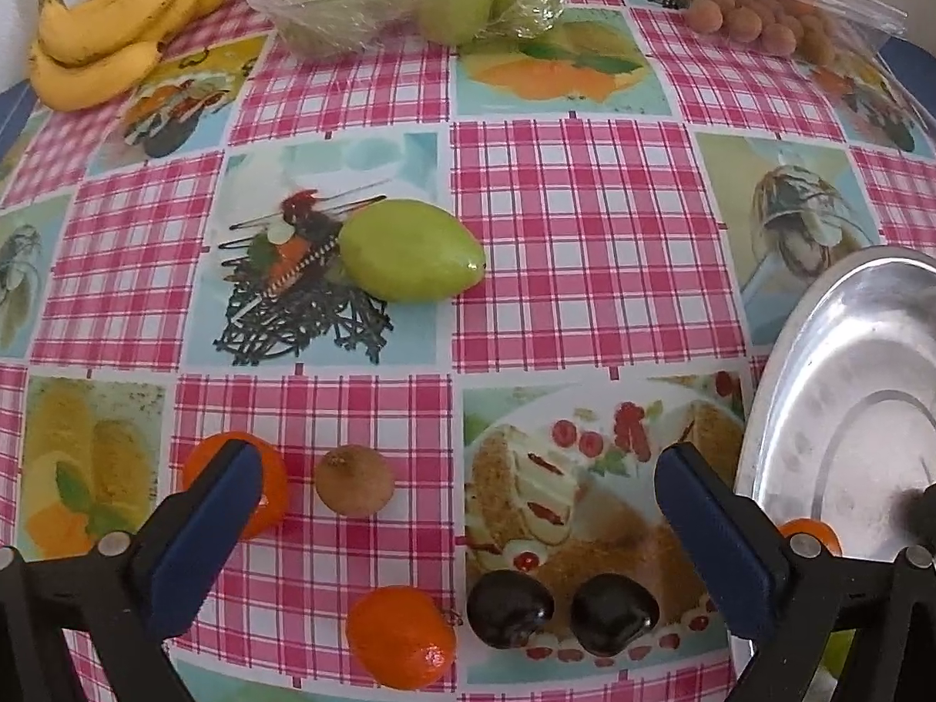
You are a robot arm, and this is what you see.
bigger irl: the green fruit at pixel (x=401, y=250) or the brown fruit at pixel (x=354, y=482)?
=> The green fruit.
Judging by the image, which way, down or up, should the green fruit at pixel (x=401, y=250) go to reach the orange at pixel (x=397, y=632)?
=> Down.
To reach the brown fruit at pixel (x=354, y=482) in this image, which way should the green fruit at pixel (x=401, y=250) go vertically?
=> Down.
